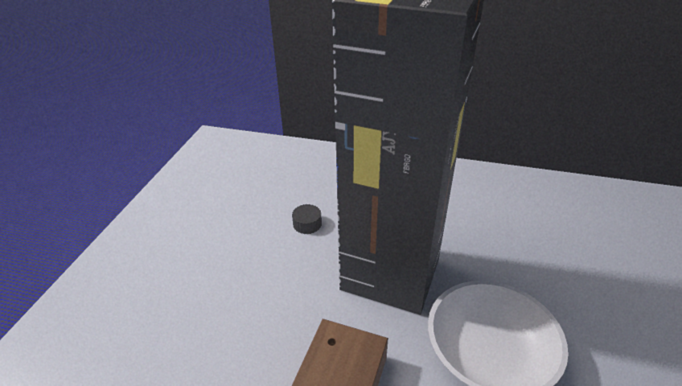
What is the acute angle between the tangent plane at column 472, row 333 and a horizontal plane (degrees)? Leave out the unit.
0
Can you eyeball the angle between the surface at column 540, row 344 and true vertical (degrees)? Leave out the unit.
45
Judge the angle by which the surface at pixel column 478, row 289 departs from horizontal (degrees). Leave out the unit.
64
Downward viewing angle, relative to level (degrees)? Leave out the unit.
39
